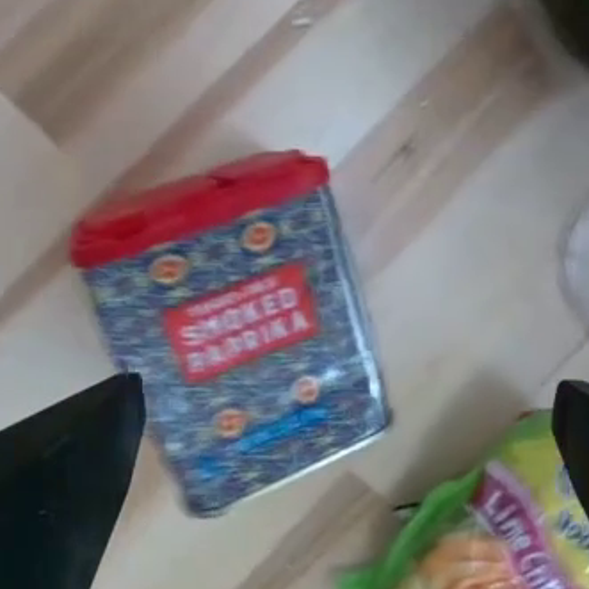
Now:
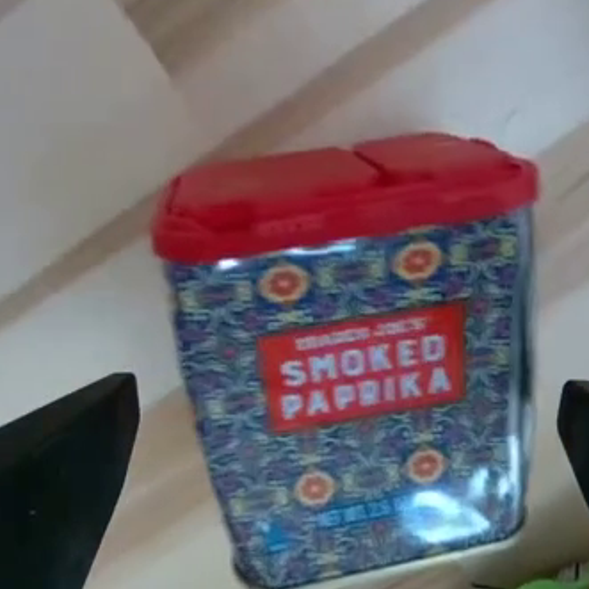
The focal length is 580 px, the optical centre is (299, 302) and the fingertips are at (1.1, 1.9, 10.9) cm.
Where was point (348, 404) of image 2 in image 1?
[238, 352]
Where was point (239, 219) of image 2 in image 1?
[128, 228]
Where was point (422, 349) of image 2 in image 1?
[280, 300]
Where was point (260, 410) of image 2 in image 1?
[174, 368]
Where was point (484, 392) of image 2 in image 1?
[333, 323]
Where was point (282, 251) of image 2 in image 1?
[162, 246]
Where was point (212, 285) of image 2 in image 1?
[118, 279]
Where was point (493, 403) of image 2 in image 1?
[342, 330]
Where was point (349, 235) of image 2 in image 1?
[206, 225]
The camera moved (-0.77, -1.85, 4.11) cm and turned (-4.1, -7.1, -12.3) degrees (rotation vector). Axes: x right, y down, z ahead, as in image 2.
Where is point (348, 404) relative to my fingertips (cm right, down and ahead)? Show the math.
Same point in image 1: (238, 352)
Lens distortion: small
Without the rotation = (238, 352) rotated by (4.1, 7.1, 12.3) degrees = (305, 304)
Shift in y = 304 - 404 = -100 px
Pixels from centre = 304 - 302 = 2 px
Depth = (focal length * move down - pixels from centre * move ahead) / shift = (580 * (-1.85) - 2 * 4.11) / (-100) = (-1073 - 8.22) / (-100) = -1081.22 / (-100) = 10.8 cm
Right of the camera = (x - centre x) * depth / focal length = (348 - 299) * 10.8 / 580 = 0.9 cm
Down from the camera = (y - centre y) * depth / focal length = (404 - 302) * 10.8 / 580 = 1.9 cm
From the fingertips = (right, down, depth) - fingertips = (0.9, 1.9, 10.8) - (1.1, 1.9, 10.9) = (-0.2, 0.0, -0.1) cm
Between the fingers? yes
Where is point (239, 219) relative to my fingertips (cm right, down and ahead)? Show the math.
Same point in image 1: (128, 228)
Lens distortion: small
Without the rotation = (128, 228) rotated by (4.1, 7.1, 12.3) degrees = (225, 161)
Shift in y = 161 - 219 = -58 px
Pixels from centre = 161 - 302 = -141 px
Depth = (focal length * move down - pixels from centre * move ahead) / shift = (580 * (-1.85) - (-141) * 4.11) / (-58) = (-1073 - (-579.51)) / (-58) = -493.49 / (-58) = 8.5 cm
Right of the camera = (x - centre x) * depth / focal length = (239 - 299) * 8.5 / 580 = -0.9 cm
Down from the camera = (y - centre y) * depth / focal length = (219 - 302) * 8.5 / 580 = -1.2 cm
From the fingertips = (right, down, depth) - fingertips = (-0.9, -1.2, 8.5) - (1.1, 1.9, 10.9) = (-2.0, -3.1, -2.4) cm
Between the fingers? no
